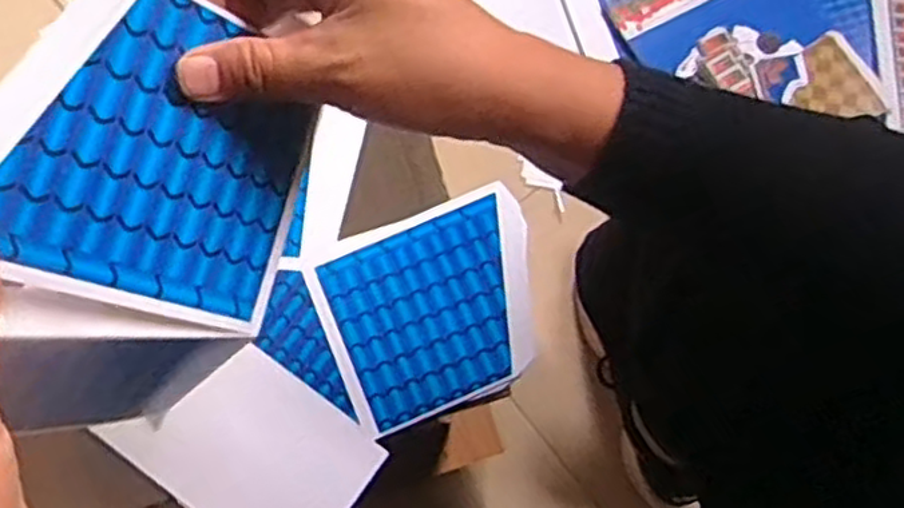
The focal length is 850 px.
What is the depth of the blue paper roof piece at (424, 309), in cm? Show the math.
Edge pixels: (319, 315), (527, 235)
True span ≈ 13.6 cm
Span in the image = sqrt((527 - 319)^2 + (315 - 235)^2) = 223 px
Distance = focal length * true span / span in the image = 850 * 13.6 / 223 = 51.8 cm
